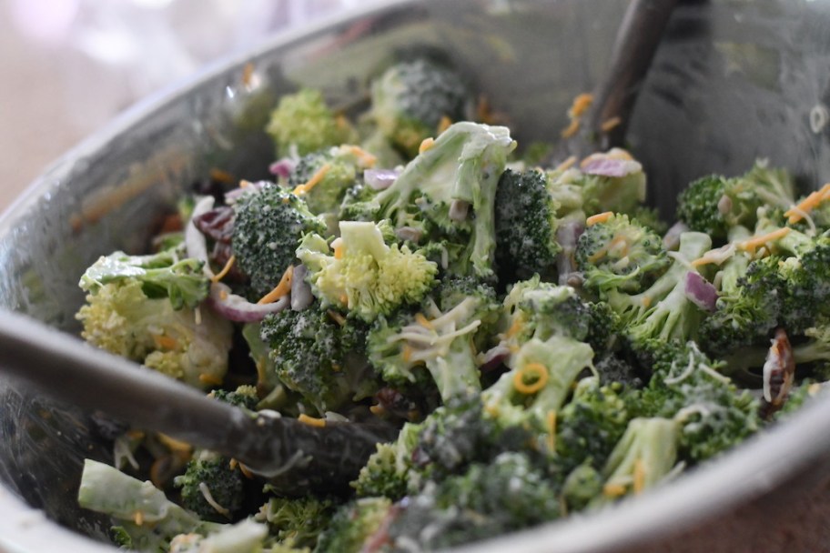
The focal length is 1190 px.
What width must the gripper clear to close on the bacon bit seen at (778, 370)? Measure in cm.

Roughly 0.8 centimetres.

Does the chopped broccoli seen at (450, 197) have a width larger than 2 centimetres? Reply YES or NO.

YES.

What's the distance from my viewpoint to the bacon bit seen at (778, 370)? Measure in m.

The depth is 0.307 metres.

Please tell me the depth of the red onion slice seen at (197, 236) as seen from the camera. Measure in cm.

The depth is 37.0 centimetres.

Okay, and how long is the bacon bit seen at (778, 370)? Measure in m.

I'd guess 0.021 metres.

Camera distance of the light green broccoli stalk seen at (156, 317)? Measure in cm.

I'd say 35.2 centimetres.

